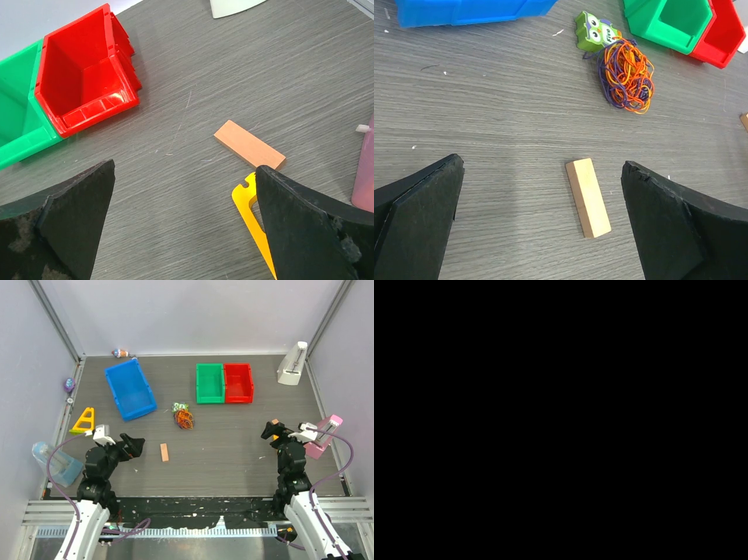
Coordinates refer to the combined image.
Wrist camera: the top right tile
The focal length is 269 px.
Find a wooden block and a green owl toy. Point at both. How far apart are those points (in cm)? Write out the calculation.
Wooden block: at (588, 197), depth ≈ 26.1 cm
Green owl toy: at (597, 31), depth ≈ 34.8 cm
Offset in the image plane ≈ 19.7 cm
Depth offset = 34.8 - 26.1 = 8.7 cm
Straight-line distance = sqrt(offset in the image plane^2 + depth offset^2) = sqrt(19.7^2 + 8.7^2) = 21.5 cm
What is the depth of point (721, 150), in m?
0.47
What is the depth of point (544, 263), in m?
0.23
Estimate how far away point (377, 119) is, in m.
0.20
